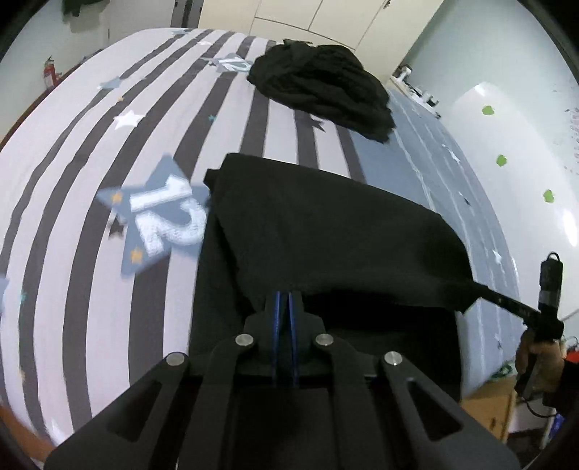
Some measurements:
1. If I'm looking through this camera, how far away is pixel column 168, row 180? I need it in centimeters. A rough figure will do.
Approximately 26 centimeters
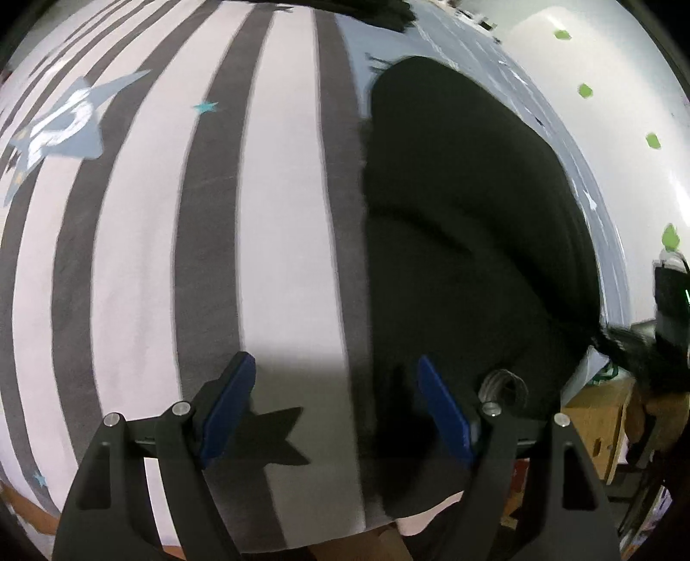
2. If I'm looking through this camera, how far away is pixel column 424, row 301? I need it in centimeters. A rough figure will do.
Approximately 16 centimeters
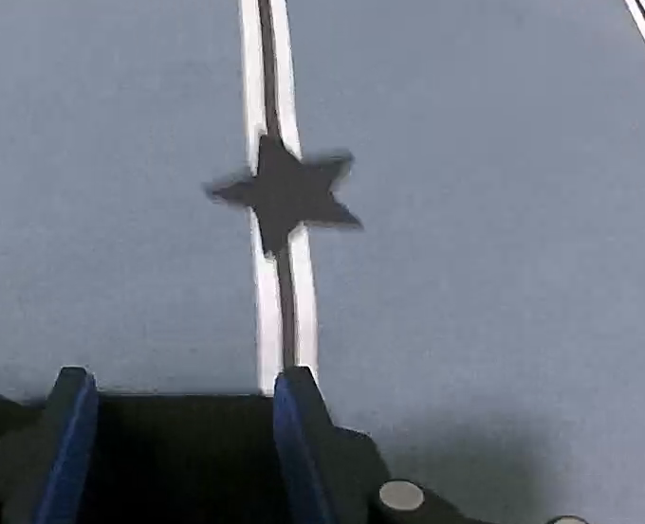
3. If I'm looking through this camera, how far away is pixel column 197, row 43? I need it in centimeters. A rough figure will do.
Approximately 18 centimeters
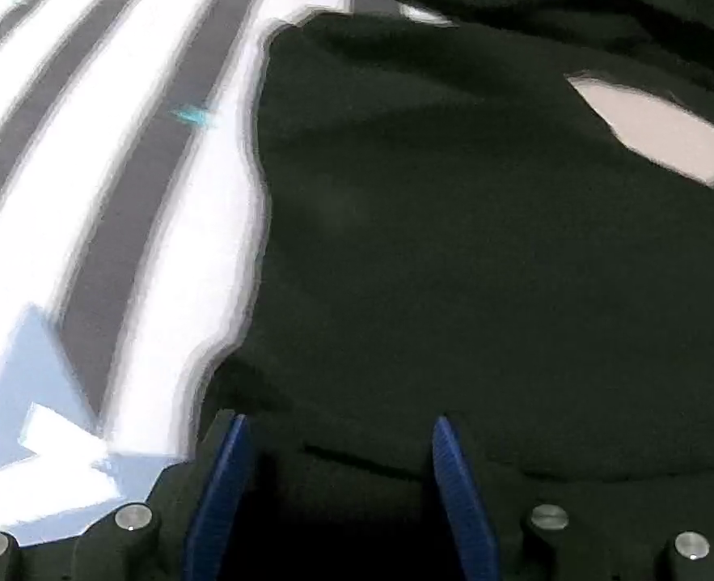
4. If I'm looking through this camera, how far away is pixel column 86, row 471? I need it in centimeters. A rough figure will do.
Approximately 16 centimeters
